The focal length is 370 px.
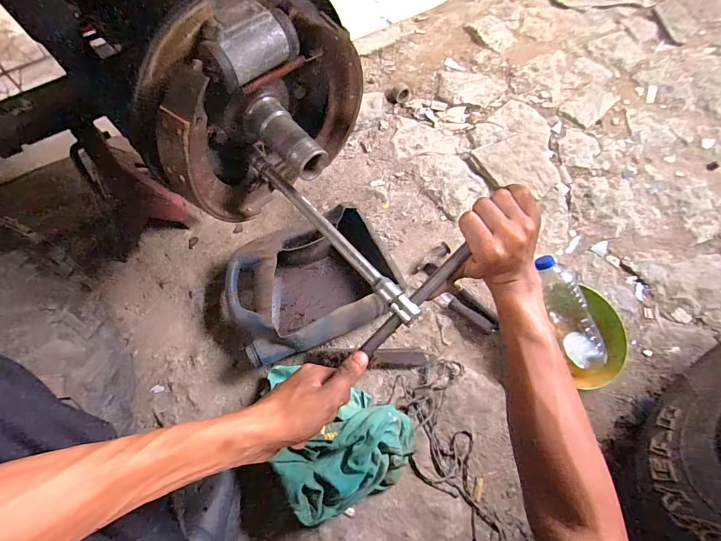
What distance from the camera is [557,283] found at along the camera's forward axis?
2.132ft

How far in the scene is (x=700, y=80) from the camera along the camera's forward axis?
105.8 centimetres

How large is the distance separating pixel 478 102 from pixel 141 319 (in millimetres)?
978

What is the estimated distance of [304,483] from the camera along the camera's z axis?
527 mm

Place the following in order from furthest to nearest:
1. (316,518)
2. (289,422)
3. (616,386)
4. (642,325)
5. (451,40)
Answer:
(451,40), (642,325), (616,386), (316,518), (289,422)

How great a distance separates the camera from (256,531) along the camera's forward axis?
57.1 cm

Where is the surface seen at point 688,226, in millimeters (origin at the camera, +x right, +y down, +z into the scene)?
(761, -103, 859)

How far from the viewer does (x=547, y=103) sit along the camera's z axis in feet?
3.347

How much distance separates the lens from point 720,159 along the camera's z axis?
3.126 feet

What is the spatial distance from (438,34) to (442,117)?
1.069 ft

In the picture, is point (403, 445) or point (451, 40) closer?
point (403, 445)

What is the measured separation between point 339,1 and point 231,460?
129.5cm

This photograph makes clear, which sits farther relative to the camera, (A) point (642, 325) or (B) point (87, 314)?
(A) point (642, 325)

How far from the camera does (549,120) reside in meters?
1.005

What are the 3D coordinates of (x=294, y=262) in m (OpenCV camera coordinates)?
(-0.136, -0.017, 0.767)

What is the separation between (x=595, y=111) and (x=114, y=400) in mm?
1265

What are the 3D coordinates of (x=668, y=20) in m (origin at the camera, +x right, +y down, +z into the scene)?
(0.987, -0.800, 1.186)

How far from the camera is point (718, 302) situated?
30.45 inches

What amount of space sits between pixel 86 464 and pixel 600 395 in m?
0.773

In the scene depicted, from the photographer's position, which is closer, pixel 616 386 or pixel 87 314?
pixel 87 314

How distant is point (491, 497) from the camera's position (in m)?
0.612

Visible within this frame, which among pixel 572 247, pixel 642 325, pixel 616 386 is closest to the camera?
pixel 616 386

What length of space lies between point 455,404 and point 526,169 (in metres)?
0.580
